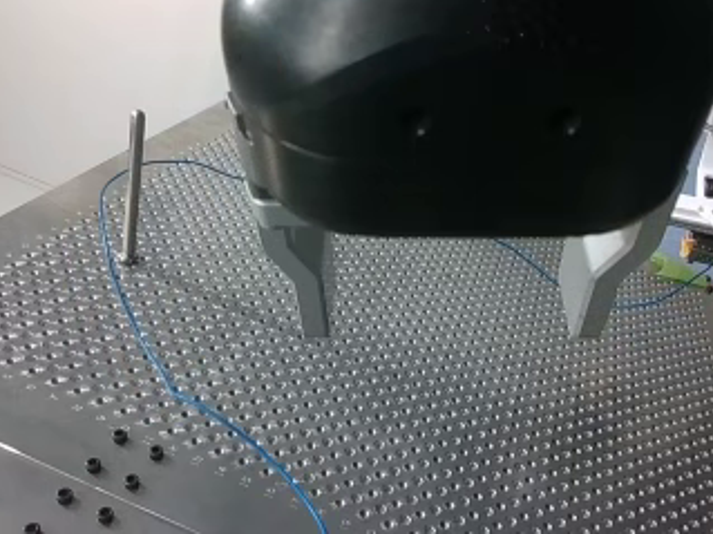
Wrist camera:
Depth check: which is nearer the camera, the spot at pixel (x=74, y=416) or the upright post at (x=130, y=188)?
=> spot at pixel (x=74, y=416)
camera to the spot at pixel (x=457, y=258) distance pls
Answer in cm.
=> 85
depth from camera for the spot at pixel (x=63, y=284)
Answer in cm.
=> 64
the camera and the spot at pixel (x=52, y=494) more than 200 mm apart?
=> yes
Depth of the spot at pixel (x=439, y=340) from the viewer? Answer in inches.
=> 28
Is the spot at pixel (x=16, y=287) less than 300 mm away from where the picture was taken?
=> no
